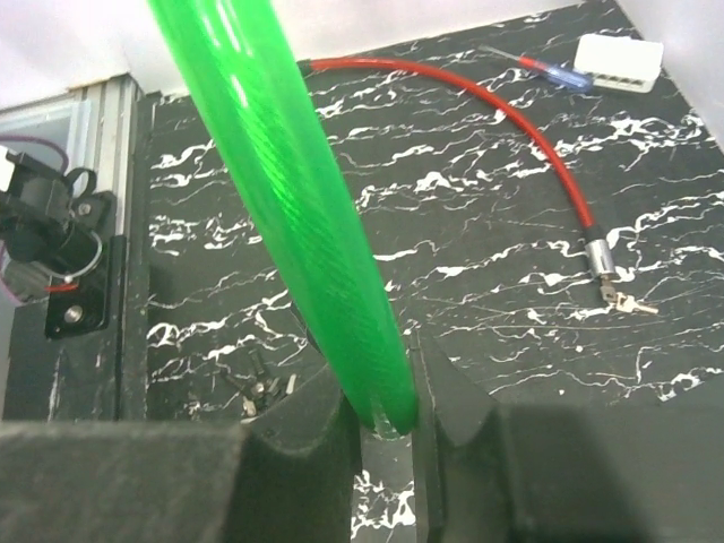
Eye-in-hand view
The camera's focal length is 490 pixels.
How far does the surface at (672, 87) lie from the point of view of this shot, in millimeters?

612 millimeters

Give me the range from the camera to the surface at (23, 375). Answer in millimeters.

562 millimeters

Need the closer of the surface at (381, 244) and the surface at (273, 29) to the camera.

the surface at (273, 29)

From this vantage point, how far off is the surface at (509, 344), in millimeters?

489 millimeters

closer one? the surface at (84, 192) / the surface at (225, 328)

the surface at (225, 328)

